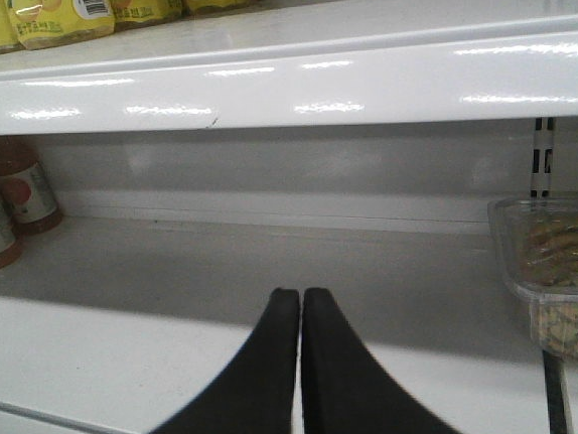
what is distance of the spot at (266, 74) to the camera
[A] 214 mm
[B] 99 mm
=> [A] 214 mm
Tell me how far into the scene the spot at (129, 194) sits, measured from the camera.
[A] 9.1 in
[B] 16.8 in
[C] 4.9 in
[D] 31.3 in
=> [D] 31.3 in
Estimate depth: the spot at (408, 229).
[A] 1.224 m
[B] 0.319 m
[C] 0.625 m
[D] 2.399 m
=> [C] 0.625 m
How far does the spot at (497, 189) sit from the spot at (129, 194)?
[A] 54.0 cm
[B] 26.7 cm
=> [A] 54.0 cm
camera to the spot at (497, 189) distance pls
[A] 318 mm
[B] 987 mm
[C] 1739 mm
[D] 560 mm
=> [D] 560 mm
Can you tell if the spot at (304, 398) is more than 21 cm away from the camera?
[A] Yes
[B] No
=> [B] No
